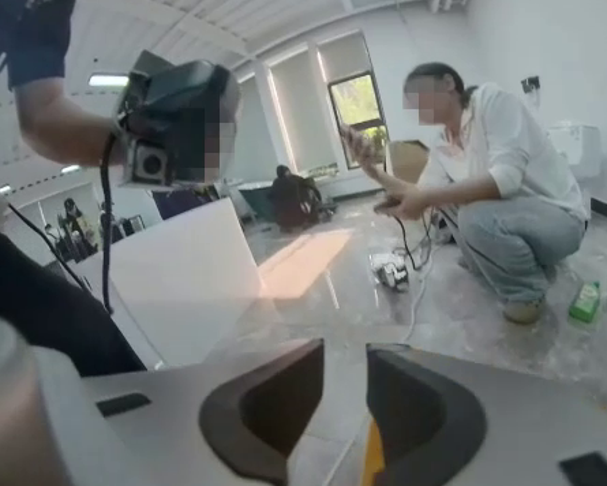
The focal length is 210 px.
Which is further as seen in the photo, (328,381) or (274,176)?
(274,176)

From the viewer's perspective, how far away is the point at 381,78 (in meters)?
2.22

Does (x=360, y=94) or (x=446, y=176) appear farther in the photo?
(x=360, y=94)

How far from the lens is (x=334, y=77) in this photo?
2.60m

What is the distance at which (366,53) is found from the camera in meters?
2.25

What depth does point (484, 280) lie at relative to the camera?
0.65 meters

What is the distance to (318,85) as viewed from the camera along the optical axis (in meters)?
2.69

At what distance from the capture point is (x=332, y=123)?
286.5 centimetres

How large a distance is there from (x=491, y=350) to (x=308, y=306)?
76.4cm

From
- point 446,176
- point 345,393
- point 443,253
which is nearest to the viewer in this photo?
point 345,393

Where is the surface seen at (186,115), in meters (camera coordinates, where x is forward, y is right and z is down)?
(0.135, -0.091, -0.093)

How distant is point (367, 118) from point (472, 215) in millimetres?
2950

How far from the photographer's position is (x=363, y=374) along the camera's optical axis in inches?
21.40

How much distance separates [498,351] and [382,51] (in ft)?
11.15

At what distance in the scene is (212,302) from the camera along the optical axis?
3.055 feet

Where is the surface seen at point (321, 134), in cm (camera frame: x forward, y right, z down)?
(301.1, 23.3, -169.9)

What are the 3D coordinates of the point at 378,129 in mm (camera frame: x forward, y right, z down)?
(2703, 1068, -1719)

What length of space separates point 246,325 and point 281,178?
1.68 metres

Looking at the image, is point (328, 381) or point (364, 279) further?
point (364, 279)

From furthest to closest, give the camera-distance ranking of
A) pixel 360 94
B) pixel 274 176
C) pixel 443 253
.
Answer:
pixel 274 176, pixel 360 94, pixel 443 253

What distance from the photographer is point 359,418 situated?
429 millimetres

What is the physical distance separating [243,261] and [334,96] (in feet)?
9.64

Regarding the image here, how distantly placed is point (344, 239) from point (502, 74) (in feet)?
8.56
